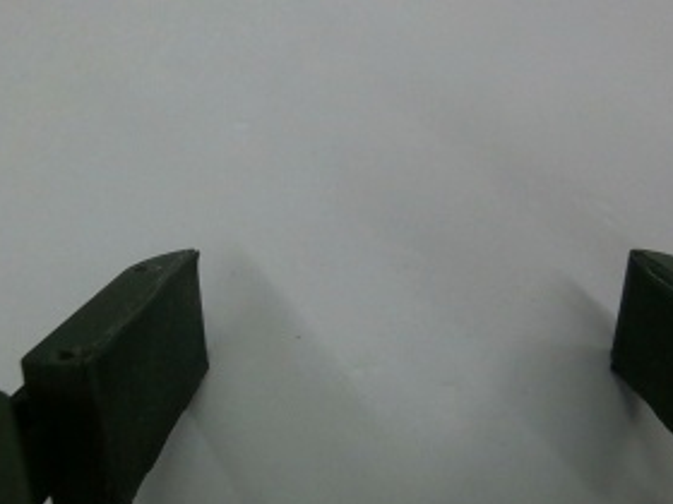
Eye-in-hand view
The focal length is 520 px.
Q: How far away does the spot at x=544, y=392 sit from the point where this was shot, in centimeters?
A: Maybe 9.5 cm.
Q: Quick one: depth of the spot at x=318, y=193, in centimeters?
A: The camera is 11.9 cm from the spot at x=318, y=193.
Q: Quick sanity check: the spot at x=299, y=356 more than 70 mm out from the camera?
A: Yes.
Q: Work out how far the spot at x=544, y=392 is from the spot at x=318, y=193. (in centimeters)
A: Roughly 6.3 cm.
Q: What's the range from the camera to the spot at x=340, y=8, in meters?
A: 0.148 m or so.
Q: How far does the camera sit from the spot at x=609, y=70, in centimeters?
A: The spot at x=609, y=70 sits about 13.1 cm away.
